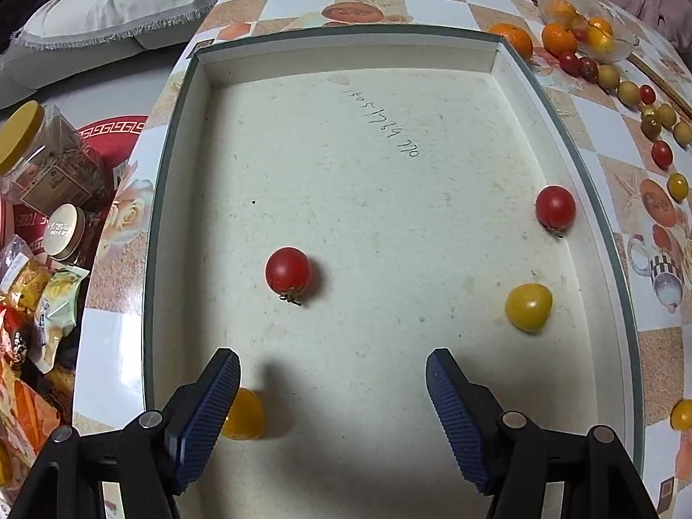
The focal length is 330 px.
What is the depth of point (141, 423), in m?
0.068
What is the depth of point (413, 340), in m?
0.137
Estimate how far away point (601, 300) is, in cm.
12.0
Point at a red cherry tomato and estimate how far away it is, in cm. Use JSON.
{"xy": [286, 272], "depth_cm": 13.1}
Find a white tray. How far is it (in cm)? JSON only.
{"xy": [351, 496], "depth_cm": 11.6}
